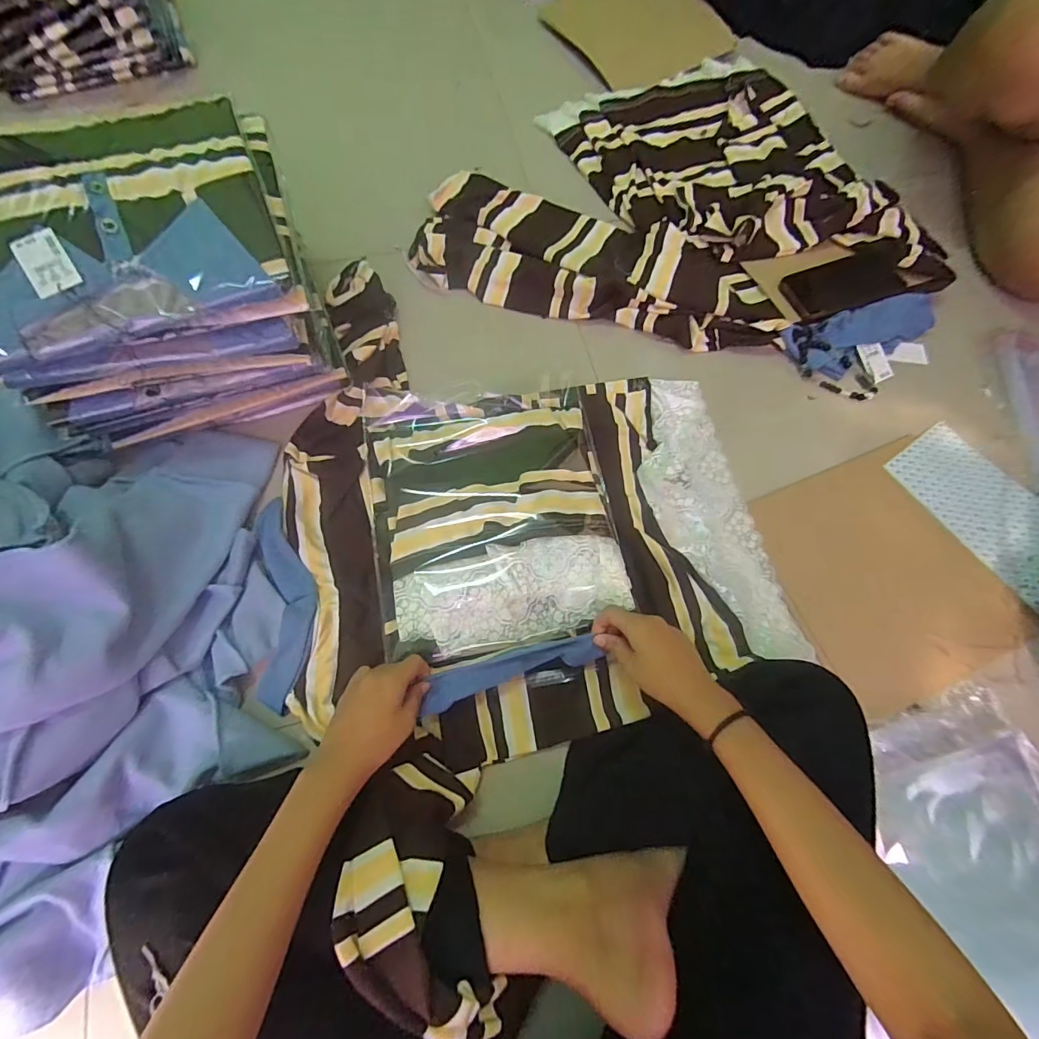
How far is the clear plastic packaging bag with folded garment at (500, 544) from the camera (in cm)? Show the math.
Opposite edges: (491, 398), (491, 652)
True size ≈ 28.4 cm
Apparent size = 652 - 398 = 254 px
Focal length ≈ 460 px
Distance = focal length × true size / apparent size = 460 × 28.4 / 254 = 51.4 cm
